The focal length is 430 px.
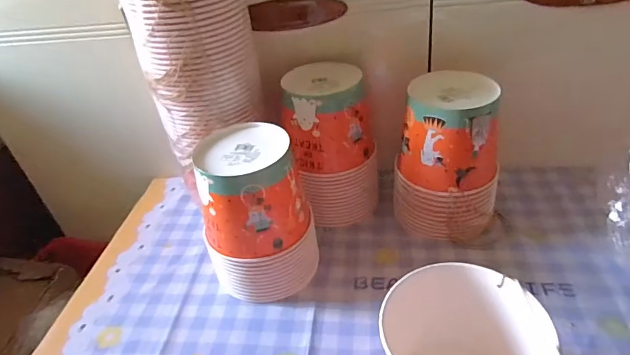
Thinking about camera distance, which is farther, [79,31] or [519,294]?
[79,31]

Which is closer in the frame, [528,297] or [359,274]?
[528,297]

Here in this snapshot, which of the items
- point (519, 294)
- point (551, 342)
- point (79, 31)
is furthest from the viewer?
point (79, 31)

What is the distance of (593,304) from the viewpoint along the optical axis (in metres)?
0.584

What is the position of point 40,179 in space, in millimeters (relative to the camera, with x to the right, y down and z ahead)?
(-684, 4, 1074)

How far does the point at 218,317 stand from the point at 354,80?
0.412 metres

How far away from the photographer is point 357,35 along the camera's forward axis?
1.127 meters

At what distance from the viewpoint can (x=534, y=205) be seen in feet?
2.457

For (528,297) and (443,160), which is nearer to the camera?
(528,297)

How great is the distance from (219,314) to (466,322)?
0.346 metres

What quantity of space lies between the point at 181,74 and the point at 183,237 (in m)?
0.314

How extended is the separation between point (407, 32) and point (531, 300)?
827mm

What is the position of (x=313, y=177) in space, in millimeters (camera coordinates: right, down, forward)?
(-3, -1, 707)

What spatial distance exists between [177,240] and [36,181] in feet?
1.774

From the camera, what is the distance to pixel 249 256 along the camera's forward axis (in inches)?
23.54

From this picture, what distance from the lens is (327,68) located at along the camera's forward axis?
2.308ft

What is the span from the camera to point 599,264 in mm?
641

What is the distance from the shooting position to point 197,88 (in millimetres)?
612

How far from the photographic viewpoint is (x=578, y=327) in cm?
56.1

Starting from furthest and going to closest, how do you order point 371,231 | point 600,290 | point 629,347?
1. point 371,231
2. point 600,290
3. point 629,347

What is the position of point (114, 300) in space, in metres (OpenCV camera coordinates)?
(-0.313, 0.192, 0.675)

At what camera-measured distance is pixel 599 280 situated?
615mm
